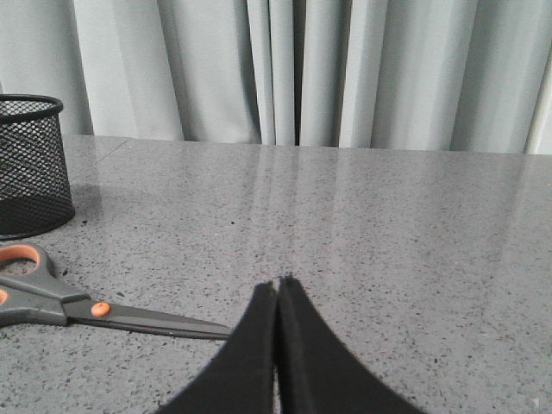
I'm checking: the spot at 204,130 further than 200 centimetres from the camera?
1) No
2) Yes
1) No
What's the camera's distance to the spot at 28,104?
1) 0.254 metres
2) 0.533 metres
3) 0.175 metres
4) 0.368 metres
4) 0.368 metres
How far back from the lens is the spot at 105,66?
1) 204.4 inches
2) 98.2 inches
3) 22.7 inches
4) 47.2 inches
3) 22.7 inches
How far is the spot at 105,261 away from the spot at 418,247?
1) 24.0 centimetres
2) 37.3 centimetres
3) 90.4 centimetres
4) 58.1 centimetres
1) 24.0 centimetres
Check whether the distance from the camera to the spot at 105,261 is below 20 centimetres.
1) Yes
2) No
2) No
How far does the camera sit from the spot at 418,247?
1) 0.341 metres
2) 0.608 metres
1) 0.341 metres
